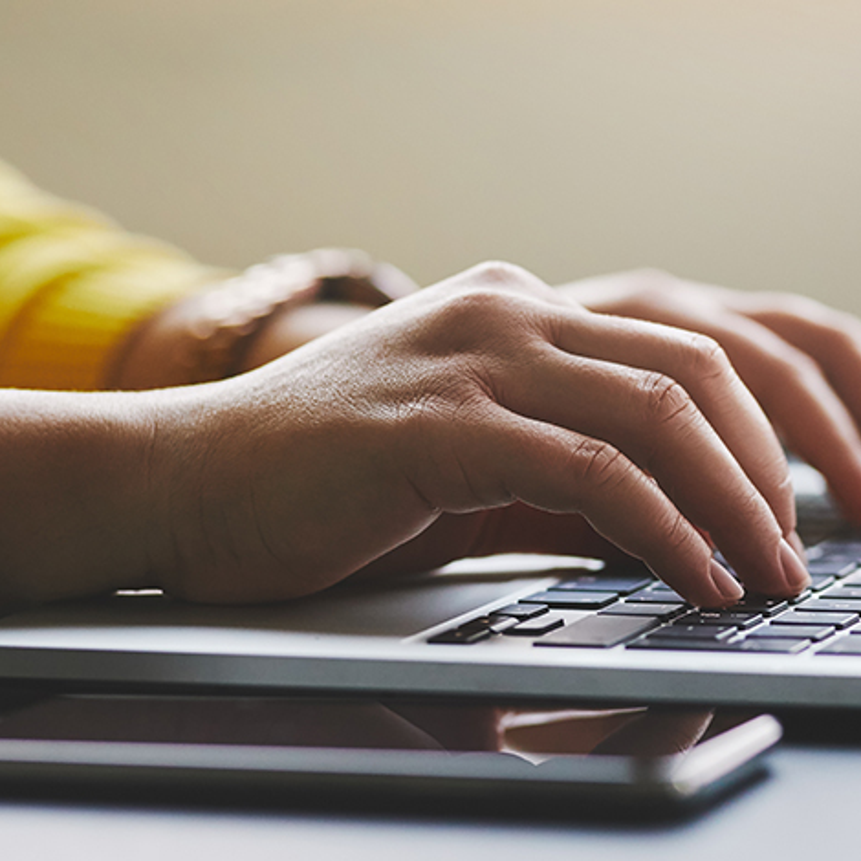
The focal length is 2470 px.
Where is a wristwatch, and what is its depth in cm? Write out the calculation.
Pixel: (281, 295)
Edge pixels: (193, 337), (389, 264)
Size in pixels = sqrt((389 - 193)**2 + (337 - 264)**2) = 209 px
True size ~ 6.2 cm
Distance from the camera = focal length * true size / size in pixels = 2470 * 6.2 / 209 = 73.3 cm
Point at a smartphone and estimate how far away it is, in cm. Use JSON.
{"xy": [359, 753], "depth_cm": 40.0}
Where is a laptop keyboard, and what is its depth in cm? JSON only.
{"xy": [841, 592], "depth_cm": 51.9}
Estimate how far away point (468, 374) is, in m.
0.500
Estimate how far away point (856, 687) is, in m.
0.428
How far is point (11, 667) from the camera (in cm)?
46.3
